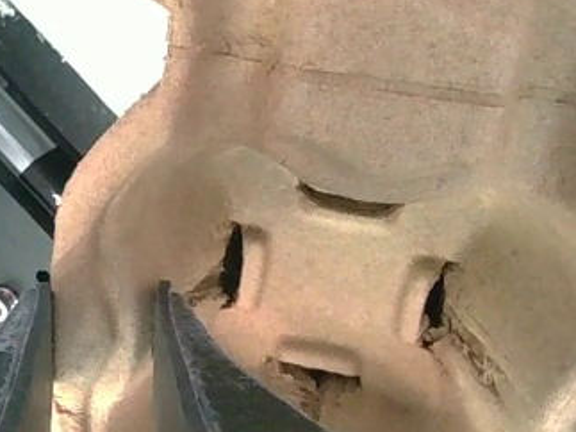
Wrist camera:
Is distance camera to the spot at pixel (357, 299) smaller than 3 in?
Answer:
no
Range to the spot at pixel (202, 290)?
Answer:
I'd estimate 17.4 cm.
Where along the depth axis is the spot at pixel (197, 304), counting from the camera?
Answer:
It's roughly 17.5 cm from the lens.
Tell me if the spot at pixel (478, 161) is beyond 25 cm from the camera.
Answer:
no
